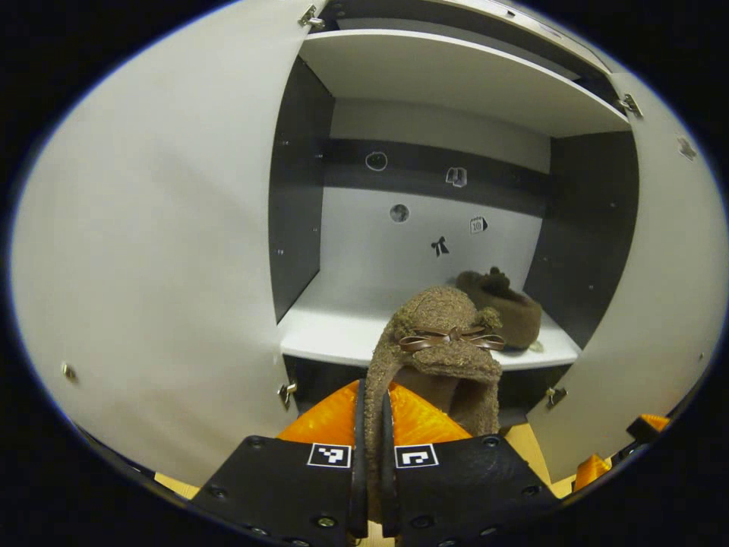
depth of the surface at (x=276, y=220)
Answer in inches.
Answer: Depth: 10.7 in.
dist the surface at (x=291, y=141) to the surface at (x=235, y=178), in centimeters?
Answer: approx 14.1 cm
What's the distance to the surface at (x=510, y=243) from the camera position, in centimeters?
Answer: The camera is 46.6 cm from the surface at (x=510, y=243).
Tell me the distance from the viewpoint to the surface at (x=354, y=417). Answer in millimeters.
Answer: About 93 mm from the camera.
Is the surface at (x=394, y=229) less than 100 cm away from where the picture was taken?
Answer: yes
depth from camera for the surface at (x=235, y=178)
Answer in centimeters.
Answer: 16.0 cm from the camera.
